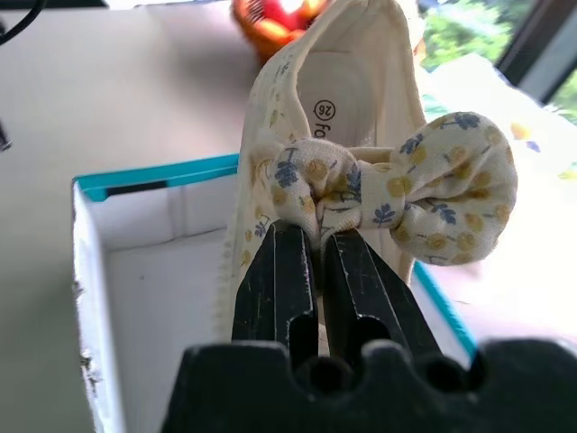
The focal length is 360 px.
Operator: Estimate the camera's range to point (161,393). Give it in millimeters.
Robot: The camera is separated from point (161,393) by 241 mm.
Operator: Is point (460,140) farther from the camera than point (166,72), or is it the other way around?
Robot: Out of point (460,140) and point (166,72), the one further from the camera is point (166,72).
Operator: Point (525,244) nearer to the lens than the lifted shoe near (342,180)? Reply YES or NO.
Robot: NO
